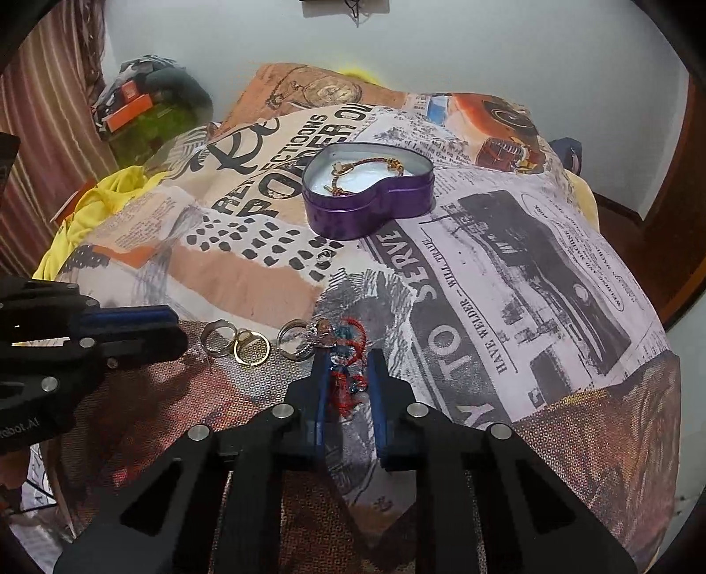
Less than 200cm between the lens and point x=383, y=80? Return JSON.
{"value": true}

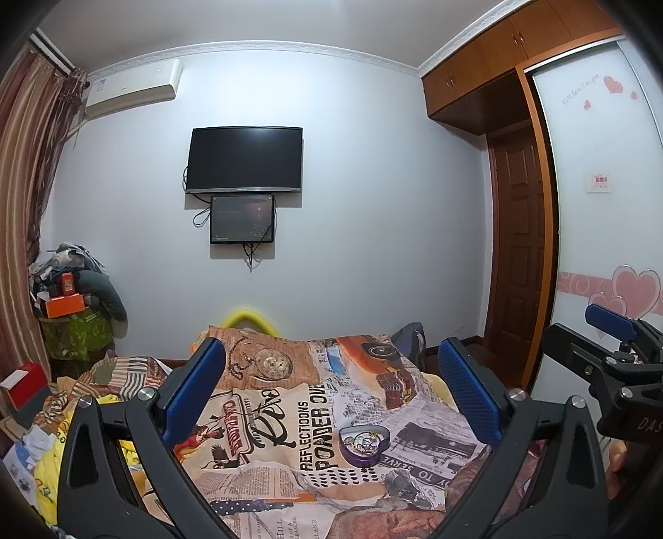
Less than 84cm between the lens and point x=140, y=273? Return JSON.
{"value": false}

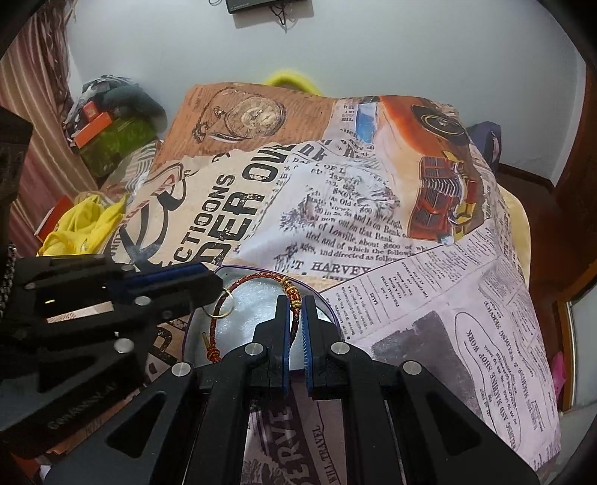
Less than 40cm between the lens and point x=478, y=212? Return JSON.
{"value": true}

